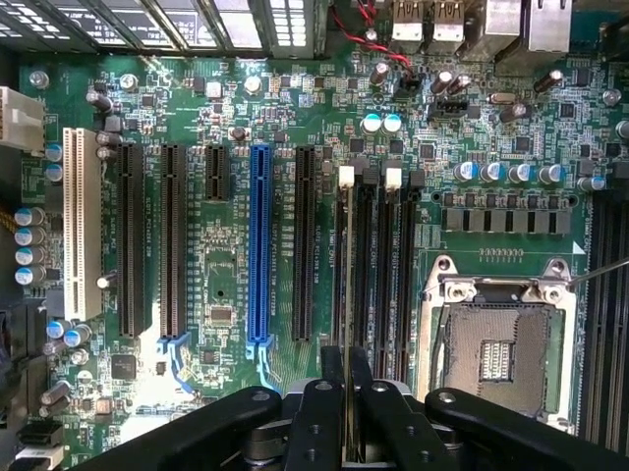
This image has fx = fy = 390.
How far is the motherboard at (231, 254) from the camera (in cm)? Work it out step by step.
Physical span ≈ 26.6 cm
Opposite edges: (38, 260), (588, 243)
Span in pixels = √((588 - 38)² + (260 - 243)²) = 550 px
Depth = focal length × physical span / span in pixels = 390 × 26.6 / 550 = 18.9 cm
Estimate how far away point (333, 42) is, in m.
0.179
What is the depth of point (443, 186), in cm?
18.5
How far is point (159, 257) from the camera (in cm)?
18.5
